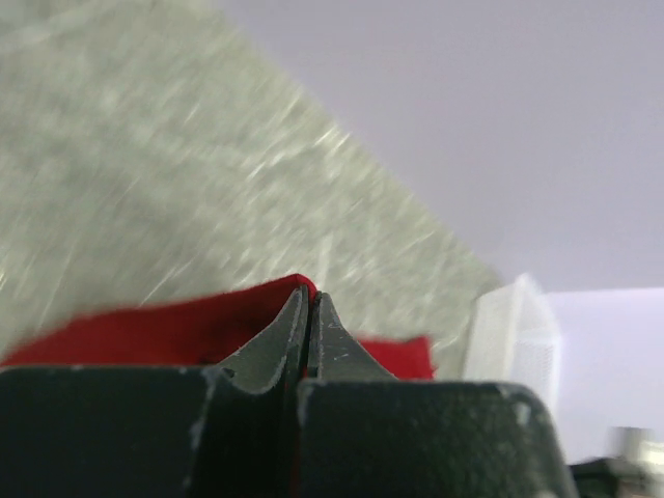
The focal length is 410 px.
Prompt: Which would the camera see as farther away: point 110,168 or point 396,158? Reply in plain English.
Response: Point 396,158 is the farther one.

Prompt: the depth at point 164,199? In mm, please. Reply in plain English.
Response: I'd estimate 407 mm.

Prompt: Could you tell me how far apart point 507,173 and point 525,18 really are? In mm, please. Reply in plain English.
Response: About 264 mm, straight-line.

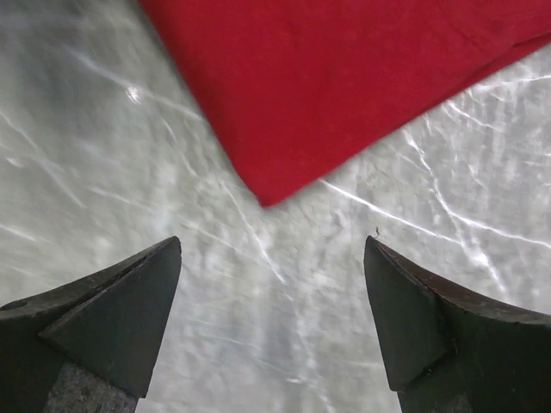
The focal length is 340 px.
Prompt: the depth at point 83,181? In mm, please. Reply in plain English.
Response: I'd estimate 235 mm.

Prompt: Could you tell me how far apart point 434,221 and point 393,272 really are? In mm, please. Reply in plain English.
Response: About 189 mm, straight-line.

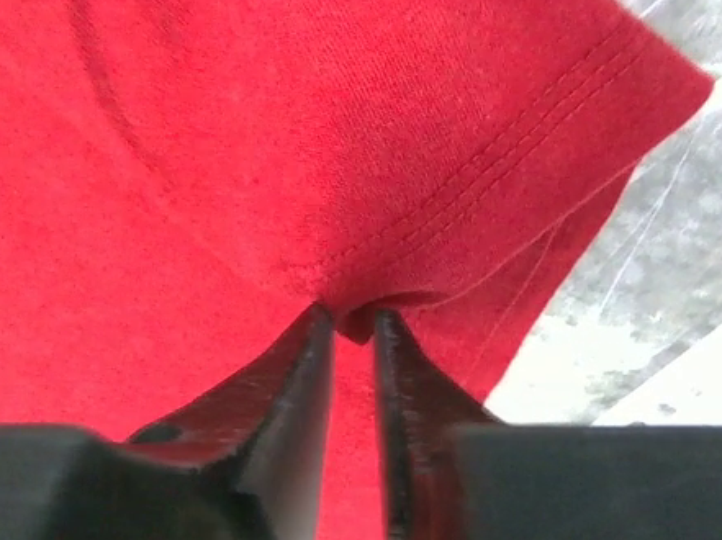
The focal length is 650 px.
Prompt: the depth at point 25,102? In mm, please. Reply in plain English.
Response: I'd estimate 131 mm.

Prompt: Could you tell me how far apart point 477,108 and point 459,61 really are? In mm, please. Reply in plain English.
Response: About 9 mm, straight-line.

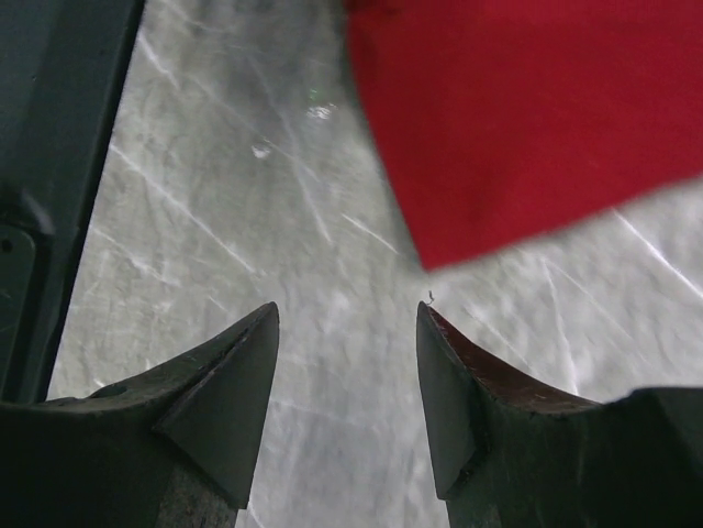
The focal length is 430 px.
Prompt: the depth at point 96,403? In mm, please. Reply in plain English.
Response: I'd estimate 67 mm.

Prompt: Could you tell me how far apart point 102,135 and point 320,81 really are? In mm, please. Reply in plain English.
Response: About 109 mm, straight-line.

